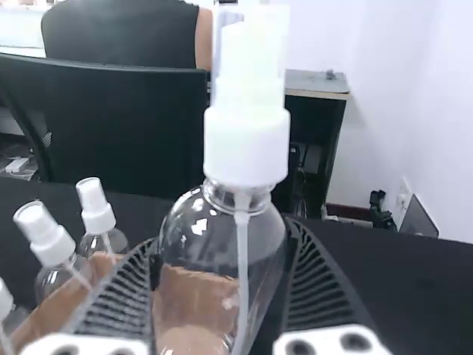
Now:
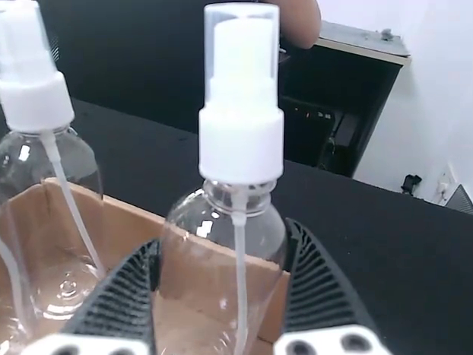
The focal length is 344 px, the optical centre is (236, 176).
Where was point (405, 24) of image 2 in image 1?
[344, 65]
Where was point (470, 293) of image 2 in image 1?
[357, 271]
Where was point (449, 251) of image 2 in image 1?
[346, 248]
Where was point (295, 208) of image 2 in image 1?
hidden
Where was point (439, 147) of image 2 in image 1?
[393, 163]
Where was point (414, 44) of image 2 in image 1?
[355, 80]
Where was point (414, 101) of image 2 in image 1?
[364, 127]
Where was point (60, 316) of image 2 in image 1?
hidden
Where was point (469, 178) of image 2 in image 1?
[418, 187]
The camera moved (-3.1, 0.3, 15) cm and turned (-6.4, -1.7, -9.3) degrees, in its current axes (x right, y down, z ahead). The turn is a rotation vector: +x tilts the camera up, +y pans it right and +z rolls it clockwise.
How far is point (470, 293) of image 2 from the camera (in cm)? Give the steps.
Same point in image 1: (357, 271)
Lens distortion: small
Corrected for the turn = (357, 271) rotated by (6.4, 1.7, 9.3) degrees = (351, 250)
Disparity in x = 351 − 470 = -119 px
Pixels from centre = 351 − 236 = 115 px
Depth = (focal length × move right − pixels from centre × move ahead) / disparity = (344 × (-3.1) − 115 × 15) / (-119) = (-1066.4 − 1725) / (-119) = -2791.4 / (-119) = 23.5 cm
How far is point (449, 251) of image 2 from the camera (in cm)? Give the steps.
Same point in image 1: (346, 248)
Lens distortion: small
Corrected for the turn = (346, 248) rotated by (6.4, 1.7, 9.3) degrees = (345, 227)
Disparity in x = 345 − 449 = -104 px
Pixels from centre = 345 − 236 = 109 px
Depth = (focal length × move right − pixels from centre × move ahead) / disparity = (344 × (-3.1) − 109 × 15) / (-104) = (-1066.4 − 1635) / (-104) = -2701.4 / (-104) = 26.0 cm
